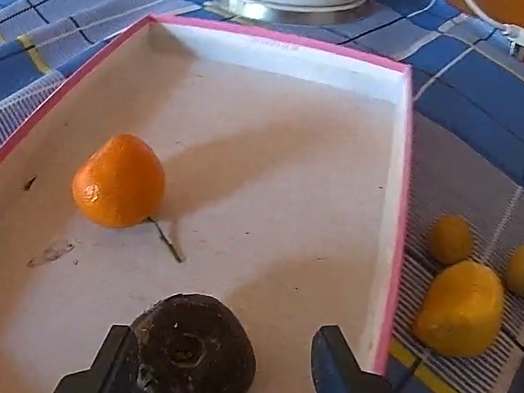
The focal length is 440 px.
which way does the orange @ (117, 189) move in the image to get to the yellow fruit @ (459, 317), up or down?
down

If the yellow fruit @ (459, 317) stays put, does the pink-edged tray @ (282, 141) need a nudge closer to the camera or farther from the camera to meet it?
closer

Measured against the orange @ (117, 189), does the pink-edged tray @ (282, 141) sit left or right in the frame?
right

Looking at the picture, would you say the yellow fruit @ (459, 317) is left or right of the orange @ (117, 189)?
right

